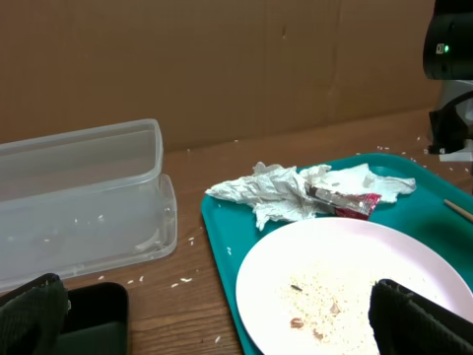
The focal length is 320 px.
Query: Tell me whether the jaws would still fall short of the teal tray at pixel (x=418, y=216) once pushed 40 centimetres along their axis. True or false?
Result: false
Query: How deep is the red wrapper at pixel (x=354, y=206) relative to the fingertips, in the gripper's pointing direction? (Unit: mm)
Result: approximately 223 millimetres
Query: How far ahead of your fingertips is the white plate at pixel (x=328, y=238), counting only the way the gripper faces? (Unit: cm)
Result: approximately 19.9 centimetres
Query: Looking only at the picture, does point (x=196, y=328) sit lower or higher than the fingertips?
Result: lower
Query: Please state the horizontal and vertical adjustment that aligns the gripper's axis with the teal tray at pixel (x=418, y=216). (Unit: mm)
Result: 229 millimetres right / 127 millimetres down
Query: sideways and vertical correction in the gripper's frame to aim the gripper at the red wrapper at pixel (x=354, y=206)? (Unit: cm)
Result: 14.5 centimetres right / 10.5 centimetres down
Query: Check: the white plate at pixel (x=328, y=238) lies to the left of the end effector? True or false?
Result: false
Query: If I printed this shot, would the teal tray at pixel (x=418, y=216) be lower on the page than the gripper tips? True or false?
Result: false
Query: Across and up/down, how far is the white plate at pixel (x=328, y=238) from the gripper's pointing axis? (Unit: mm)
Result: 113 millimetres right / 128 millimetres down
